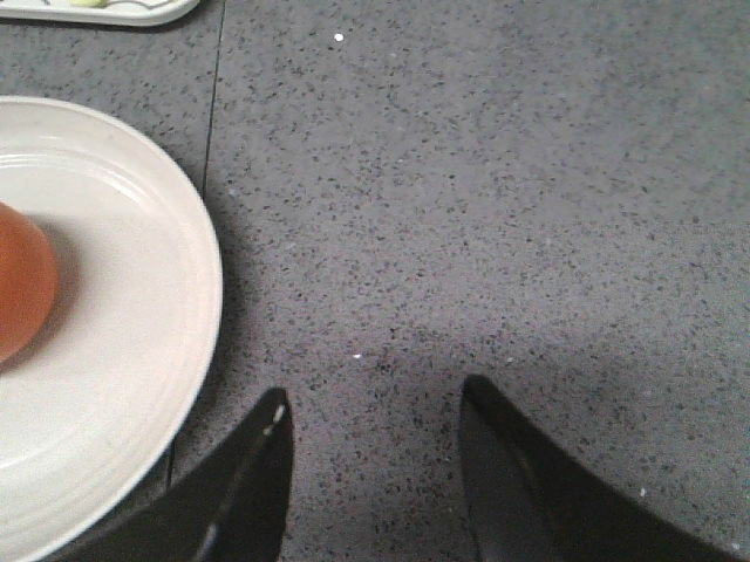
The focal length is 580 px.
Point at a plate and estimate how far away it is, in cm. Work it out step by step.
Location: (97, 397)
Opposite edges: (110, 117), (110, 507)
Size in pixels = 507 − 117 = 390 px
Real size ≈ 16.1 cm
Distance = focal length × real size / size in pixels = 580 × 16.1 / 390 = 23.9 cm
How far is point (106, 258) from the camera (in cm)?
26.1
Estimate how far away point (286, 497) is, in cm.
10.2
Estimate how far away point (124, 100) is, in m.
0.297
